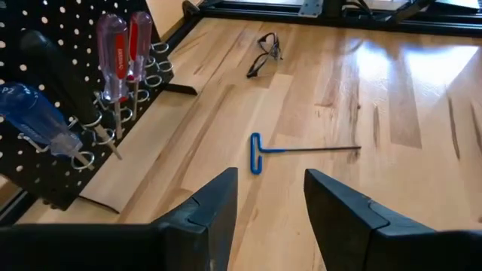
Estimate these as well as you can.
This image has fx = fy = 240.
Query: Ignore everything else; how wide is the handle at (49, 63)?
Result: 0.030 m, roughly.
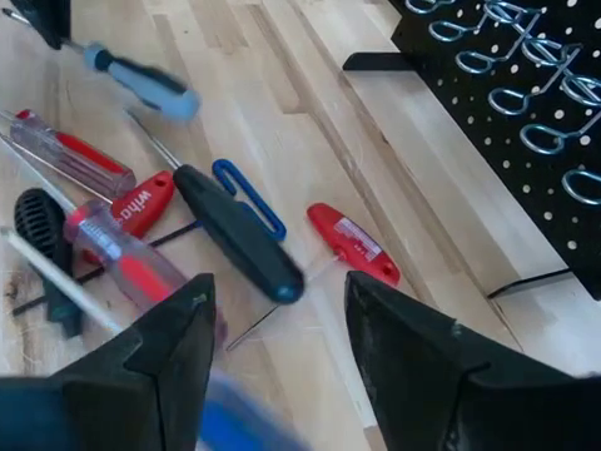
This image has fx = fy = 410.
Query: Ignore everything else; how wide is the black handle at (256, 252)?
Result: 0.029 m, roughly.
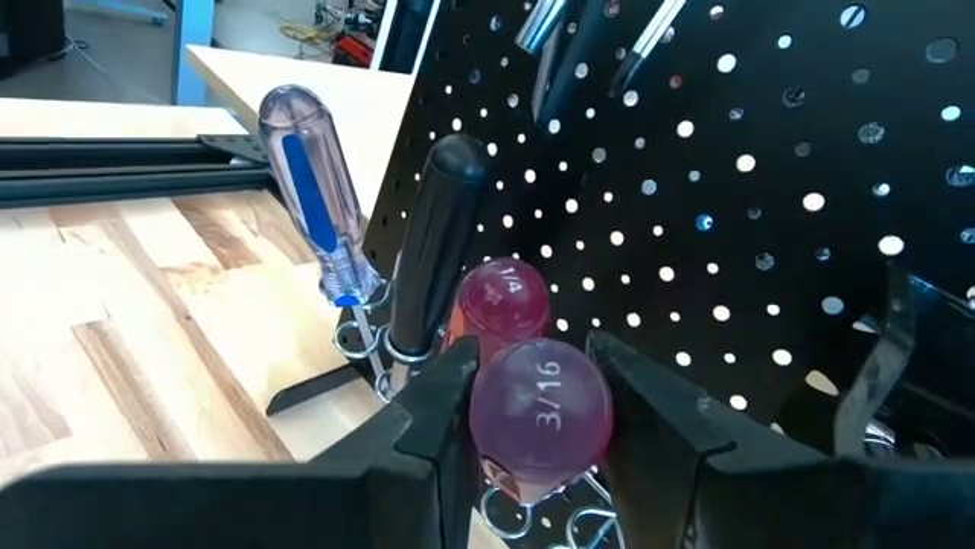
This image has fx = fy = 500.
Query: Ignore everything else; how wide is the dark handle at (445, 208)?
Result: 0.026 m, roughly.
